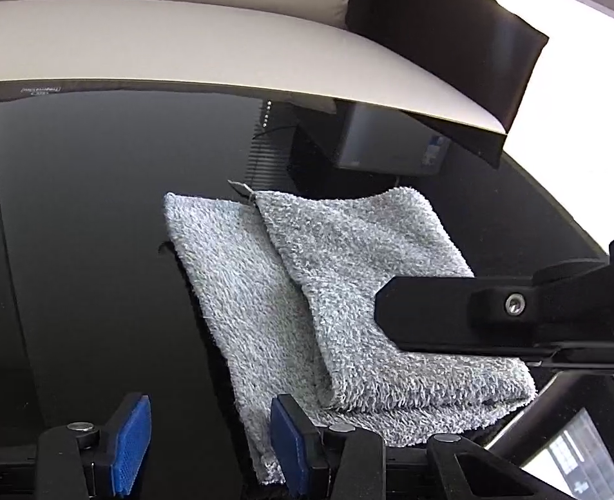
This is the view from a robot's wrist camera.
Please determine whether the surface at x=355, y=411 is closer to the camera than the surface at x=115, y=102. (yes/no)

yes

Please determine whether the surface at x=302, y=77 is closer to the camera than the surface at x=202, y=380. (yes/no)

no

What distance is there between the surface at x=230, y=390 and the surface at x=302, y=77?

58.7 centimeters

Can you tell how far the surface at x=143, y=304 is from the camera?

21.0 centimeters

